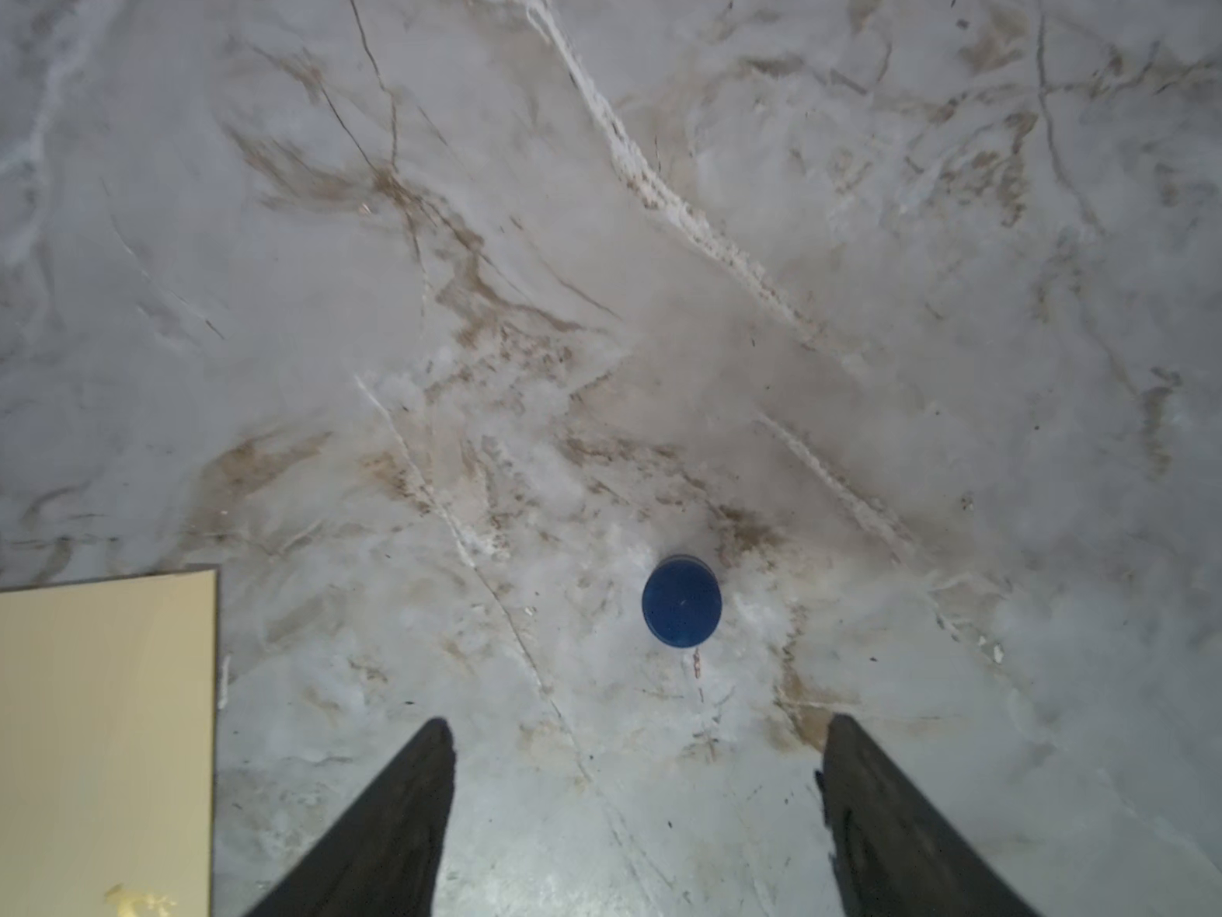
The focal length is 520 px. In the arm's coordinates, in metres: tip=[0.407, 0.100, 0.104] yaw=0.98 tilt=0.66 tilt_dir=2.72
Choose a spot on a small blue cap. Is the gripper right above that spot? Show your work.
Small blue cap: pixel (679, 597)
Where the gripper would land: (665, 650)
Gap right in the image ≈ 0.007 m
Gap up in the image ≈ 0.019 m
Image right, in the arm's axes = (cos(yaw), sin(yaw)) = (cos(0.98), sin(0.98)) = (0.557, 0.830)
Image up, in the arm's axes = (-sin(yaw), cos(yaw)) = (-0.830, 0.557)
Move = gap right · image right + gap up · image up = 0.007 · (0.557, 0.830) + 0.019 · (-0.830, 0.557) = (-0.012, 0.016) m
Target = tip + move = (0.407, 0.100) + (-0.012, 0.016) = (0.395, 0.116) m
Distance to move = √((-0.012)² + 0.016²) = 0.02000 m
Lined up (within 0.02 m)? 0.02000 ≥ 0.02, so no
